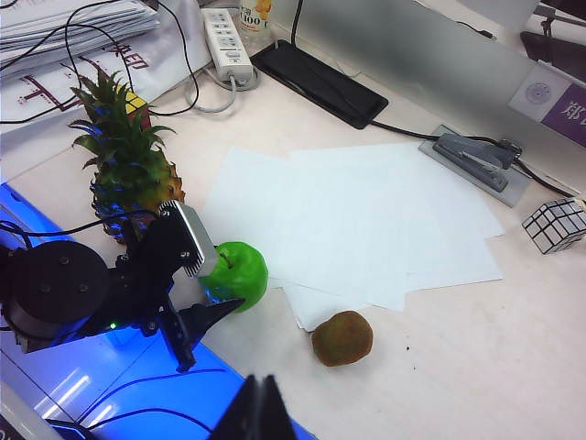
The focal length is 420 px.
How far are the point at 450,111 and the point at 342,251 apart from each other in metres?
0.388

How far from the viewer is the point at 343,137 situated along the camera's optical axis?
0.723 m

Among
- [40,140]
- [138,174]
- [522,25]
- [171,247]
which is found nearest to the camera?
[171,247]

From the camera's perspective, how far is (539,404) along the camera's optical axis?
50.4cm

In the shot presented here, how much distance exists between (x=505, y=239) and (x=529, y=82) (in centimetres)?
25.2

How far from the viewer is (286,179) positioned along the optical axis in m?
0.647

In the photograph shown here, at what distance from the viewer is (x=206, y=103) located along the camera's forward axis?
2.354 feet

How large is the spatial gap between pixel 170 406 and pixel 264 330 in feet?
0.421

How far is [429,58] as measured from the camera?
0.748 meters

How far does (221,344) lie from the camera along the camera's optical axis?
19.09 inches

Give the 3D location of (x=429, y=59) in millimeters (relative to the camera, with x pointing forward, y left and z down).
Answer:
(749, -236, -285)

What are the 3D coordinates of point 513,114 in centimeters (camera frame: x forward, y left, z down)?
(71.3, -36.6, -17.8)

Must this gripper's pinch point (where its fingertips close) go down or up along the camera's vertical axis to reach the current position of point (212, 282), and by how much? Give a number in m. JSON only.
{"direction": "down", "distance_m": 0.033}

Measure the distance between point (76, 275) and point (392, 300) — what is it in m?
0.383

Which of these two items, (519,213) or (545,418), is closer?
(545,418)

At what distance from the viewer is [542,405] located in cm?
50.3

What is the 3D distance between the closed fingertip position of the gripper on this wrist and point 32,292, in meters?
0.264

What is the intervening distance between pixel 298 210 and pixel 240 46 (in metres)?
0.346

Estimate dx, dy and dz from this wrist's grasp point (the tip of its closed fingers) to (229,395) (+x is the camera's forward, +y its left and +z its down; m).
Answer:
(0.359, 0.066, 0.155)

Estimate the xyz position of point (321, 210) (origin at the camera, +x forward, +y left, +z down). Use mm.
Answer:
(622, -35, -12)

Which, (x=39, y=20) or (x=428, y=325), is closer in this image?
(x=428, y=325)

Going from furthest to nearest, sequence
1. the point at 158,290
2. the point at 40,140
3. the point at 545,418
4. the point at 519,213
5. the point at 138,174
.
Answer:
1. the point at 519,213
2. the point at 40,140
3. the point at 545,418
4. the point at 138,174
5. the point at 158,290

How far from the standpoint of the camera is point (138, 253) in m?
0.407

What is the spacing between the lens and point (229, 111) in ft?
2.347

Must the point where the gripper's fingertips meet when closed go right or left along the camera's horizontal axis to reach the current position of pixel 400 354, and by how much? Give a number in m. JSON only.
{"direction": "right", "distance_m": 0.134}

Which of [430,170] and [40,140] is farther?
[430,170]

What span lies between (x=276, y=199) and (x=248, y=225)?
6.4 cm
